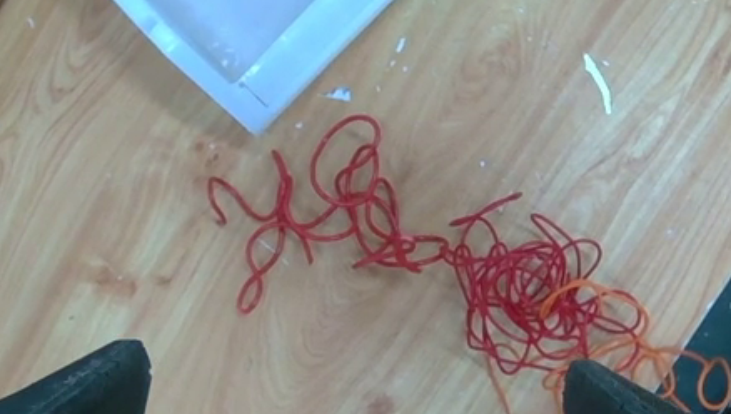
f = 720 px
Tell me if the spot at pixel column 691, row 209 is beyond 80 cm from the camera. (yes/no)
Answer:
no
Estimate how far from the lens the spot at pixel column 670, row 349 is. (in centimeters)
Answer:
36.9 cm
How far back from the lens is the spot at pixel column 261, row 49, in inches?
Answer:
16.1 in
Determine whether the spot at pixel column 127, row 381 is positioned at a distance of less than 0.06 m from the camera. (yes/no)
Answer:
no
